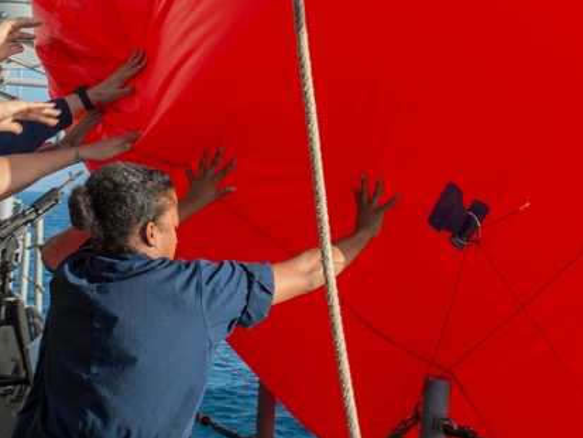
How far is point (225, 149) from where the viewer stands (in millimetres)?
2747

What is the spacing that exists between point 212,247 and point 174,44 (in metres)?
0.79

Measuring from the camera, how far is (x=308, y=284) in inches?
94.4

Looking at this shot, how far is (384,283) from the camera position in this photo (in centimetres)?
275

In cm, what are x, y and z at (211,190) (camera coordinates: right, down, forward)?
(-24, -9, 280)

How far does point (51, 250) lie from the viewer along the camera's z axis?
287 centimetres

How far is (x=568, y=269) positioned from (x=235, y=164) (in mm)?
948

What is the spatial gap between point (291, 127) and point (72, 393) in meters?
0.91

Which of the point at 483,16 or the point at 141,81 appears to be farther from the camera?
the point at 141,81

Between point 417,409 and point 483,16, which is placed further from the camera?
point 417,409

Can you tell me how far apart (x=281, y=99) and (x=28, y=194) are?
71952 millimetres

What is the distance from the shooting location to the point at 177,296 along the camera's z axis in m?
2.19

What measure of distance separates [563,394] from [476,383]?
0.24 metres

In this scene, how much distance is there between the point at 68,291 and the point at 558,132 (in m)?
1.25

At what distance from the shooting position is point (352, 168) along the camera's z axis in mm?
2618

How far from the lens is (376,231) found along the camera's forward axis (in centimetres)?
251

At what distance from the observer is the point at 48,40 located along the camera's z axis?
12.0ft

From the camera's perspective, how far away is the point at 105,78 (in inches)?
135

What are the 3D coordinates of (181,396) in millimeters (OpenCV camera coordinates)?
(-259, 411, 2226)

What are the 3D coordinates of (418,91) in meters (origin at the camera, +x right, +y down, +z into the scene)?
(0.32, -0.32, 2.42)
